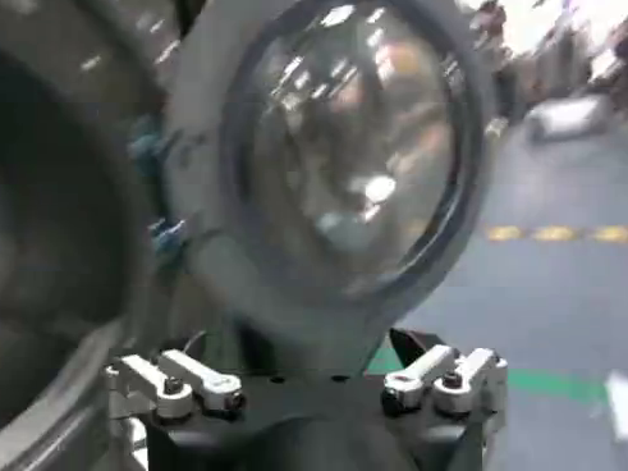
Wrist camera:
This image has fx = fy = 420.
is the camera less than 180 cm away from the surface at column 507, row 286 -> yes
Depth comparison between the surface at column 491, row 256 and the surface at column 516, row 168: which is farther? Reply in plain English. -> Probably the surface at column 516, row 168.
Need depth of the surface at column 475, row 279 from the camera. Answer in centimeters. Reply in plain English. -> Its depth is about 148 cm.
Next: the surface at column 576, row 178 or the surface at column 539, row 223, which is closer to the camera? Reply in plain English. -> The closer one is the surface at column 539, row 223.
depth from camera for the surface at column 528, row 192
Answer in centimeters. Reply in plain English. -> Around 244 cm.
